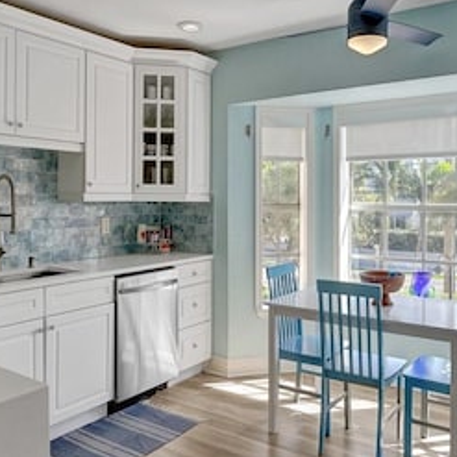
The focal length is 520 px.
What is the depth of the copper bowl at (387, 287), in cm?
309.0
